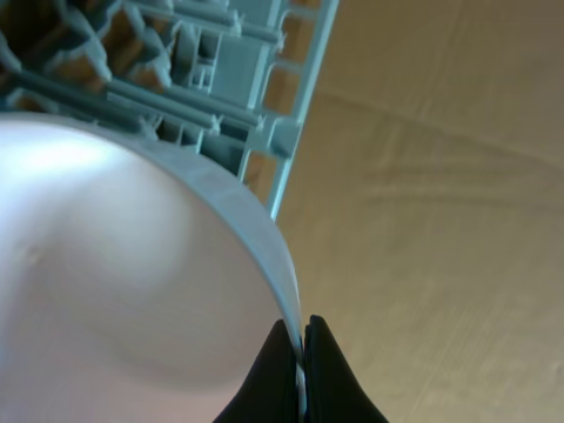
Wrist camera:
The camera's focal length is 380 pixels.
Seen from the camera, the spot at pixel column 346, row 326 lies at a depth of 50.9 centimetres.
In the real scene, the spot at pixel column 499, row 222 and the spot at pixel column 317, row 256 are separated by 21.8 centimetres, point to point.
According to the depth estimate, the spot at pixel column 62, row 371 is 13.9 centimetres from the camera.
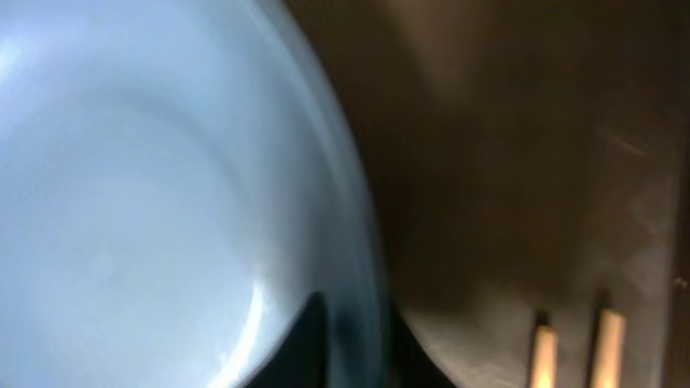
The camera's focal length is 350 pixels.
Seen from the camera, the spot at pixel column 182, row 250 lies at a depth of 11.7 centimetres.
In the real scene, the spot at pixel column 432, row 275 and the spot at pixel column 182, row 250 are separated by 8.2 centimetres, point to point.
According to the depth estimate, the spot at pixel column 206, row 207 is 11.5 centimetres from the camera.
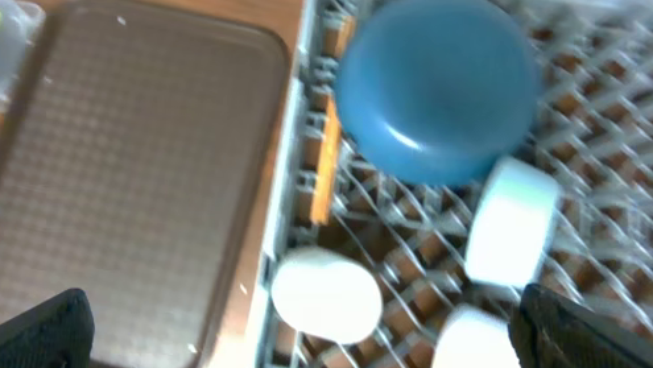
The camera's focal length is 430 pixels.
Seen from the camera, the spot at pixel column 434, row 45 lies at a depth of 39.1 centimetres.
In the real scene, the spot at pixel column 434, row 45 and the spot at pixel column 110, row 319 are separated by 42.7 centimetres, point to point.
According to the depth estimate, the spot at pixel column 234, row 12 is 50.7 centimetres from the camera.
